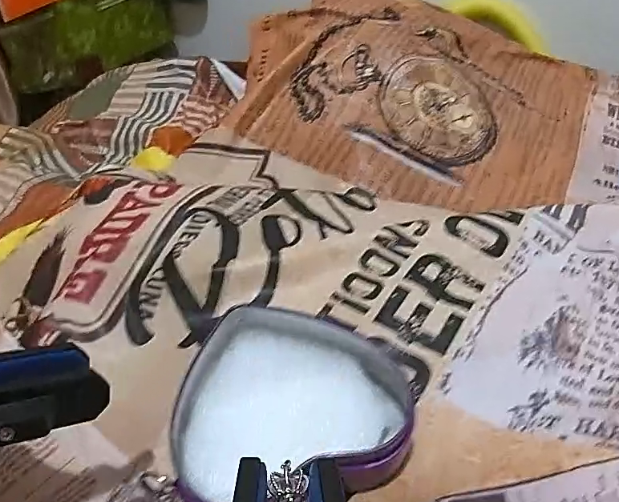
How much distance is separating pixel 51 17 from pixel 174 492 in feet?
4.833

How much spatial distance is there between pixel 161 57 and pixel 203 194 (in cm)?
156.3

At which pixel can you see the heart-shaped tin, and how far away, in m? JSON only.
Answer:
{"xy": [399, 448], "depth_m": 0.180}

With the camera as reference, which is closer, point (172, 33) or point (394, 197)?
point (394, 197)

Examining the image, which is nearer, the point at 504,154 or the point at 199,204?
the point at 199,204

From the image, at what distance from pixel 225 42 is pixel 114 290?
5.051 ft

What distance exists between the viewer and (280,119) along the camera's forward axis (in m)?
0.498

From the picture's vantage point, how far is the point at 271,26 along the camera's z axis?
55.2 cm

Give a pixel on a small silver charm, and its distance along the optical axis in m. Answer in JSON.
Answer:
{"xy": [289, 491], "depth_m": 0.125}

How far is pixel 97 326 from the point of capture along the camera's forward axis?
260 mm

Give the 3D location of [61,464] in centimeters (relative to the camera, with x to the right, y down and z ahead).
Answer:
(-12.0, 9.9, 20.0)

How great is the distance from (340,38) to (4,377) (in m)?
0.488

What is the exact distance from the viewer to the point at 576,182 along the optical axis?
467mm

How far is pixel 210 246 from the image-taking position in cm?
29.4

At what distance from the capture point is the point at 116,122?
89.6cm

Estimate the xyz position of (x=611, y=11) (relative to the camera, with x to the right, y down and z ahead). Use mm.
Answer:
(744, -641, 967)

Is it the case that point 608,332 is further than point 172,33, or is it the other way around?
point 172,33

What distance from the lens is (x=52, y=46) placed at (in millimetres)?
1300

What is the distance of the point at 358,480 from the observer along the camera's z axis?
18.4cm
